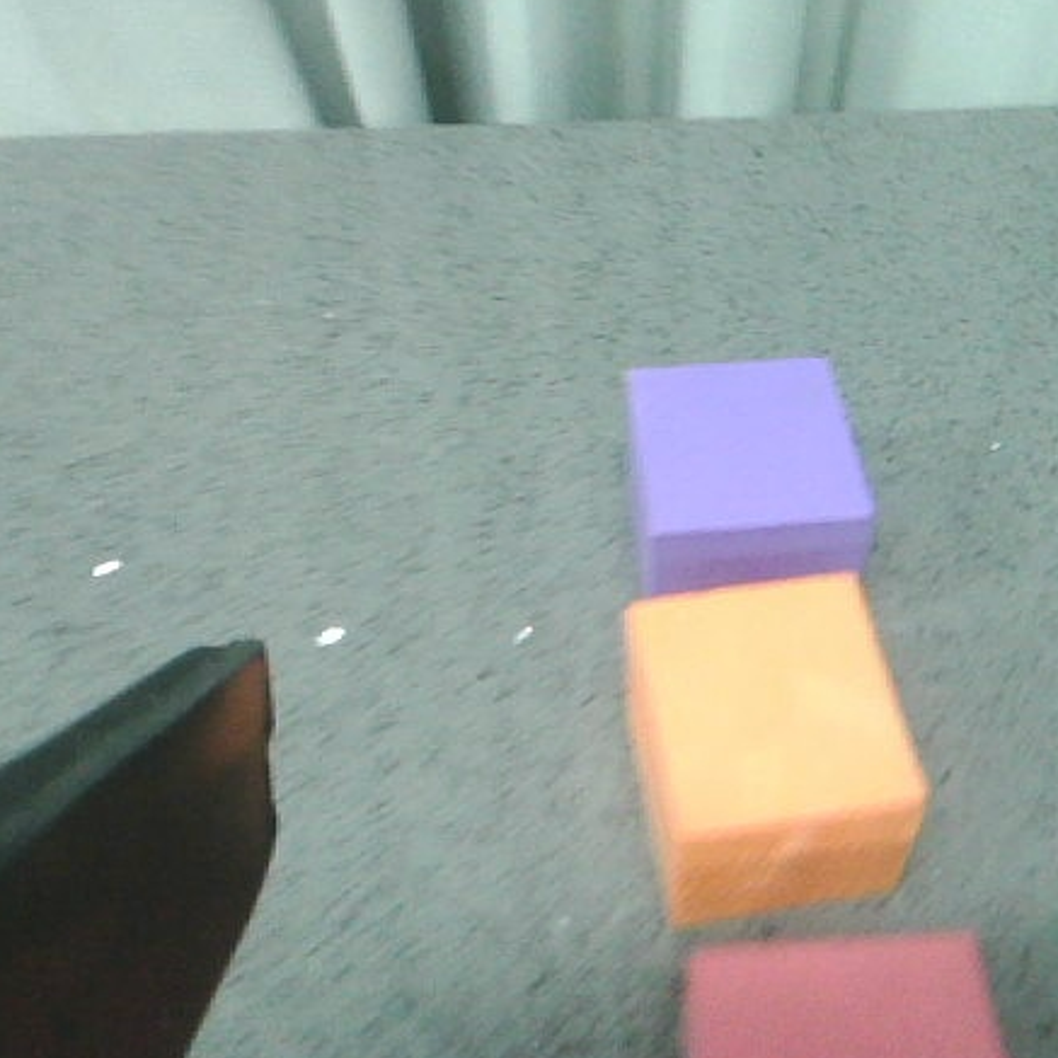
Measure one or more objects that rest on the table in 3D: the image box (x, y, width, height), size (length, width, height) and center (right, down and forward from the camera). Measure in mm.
1. orange block: [625, 571, 305, 354]; [63, 60, 58]; [58, 58, 298] mm

